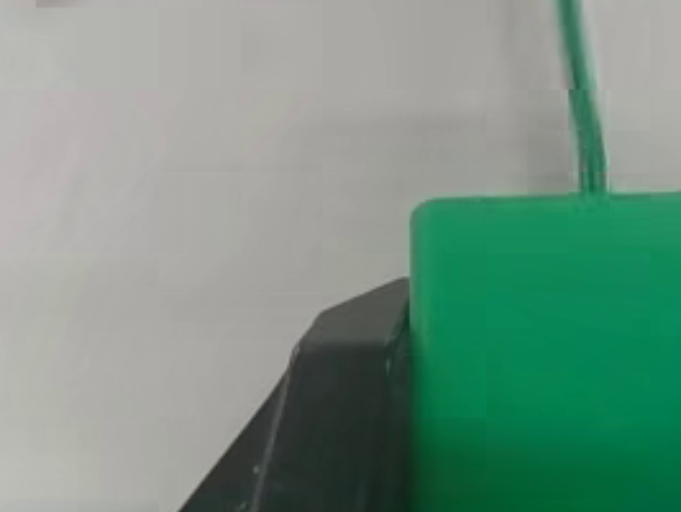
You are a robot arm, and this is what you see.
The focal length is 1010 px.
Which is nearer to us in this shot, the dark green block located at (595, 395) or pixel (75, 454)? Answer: dark green block located at (595, 395)
